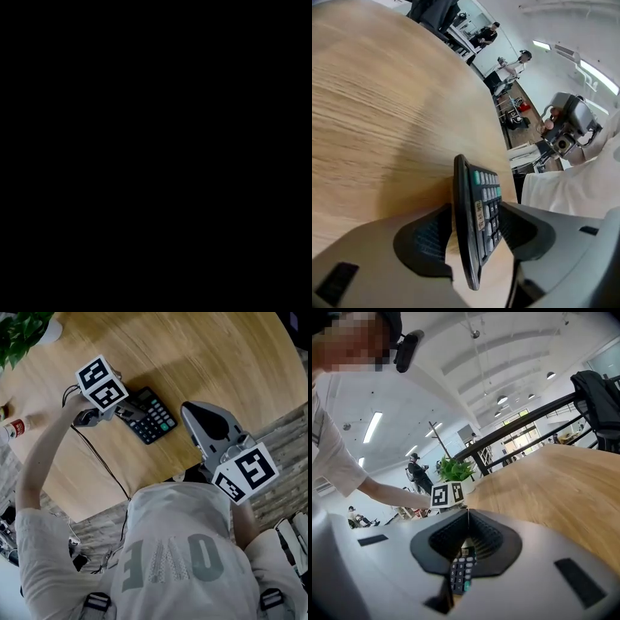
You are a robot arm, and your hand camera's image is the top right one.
**From the camera's point of view, which is nearer: pixel <529, 87> or pixel <452, 70>?**
pixel <452, 70>

**Work out how far pixel <429, 84> is from the camera's viewpoint.**
14.3 centimetres

**How do pixel <540, 84> and pixel <453, 100> compare, which is closer to the camera?**
pixel <453, 100>

**Between pixel <441, 99> and pixel <481, 137>, which is further from where the shot was taken?**
pixel <481, 137>

**Give me the direct distance from pixel <481, 137> to pixel <452, 70>.**
21.6 centimetres

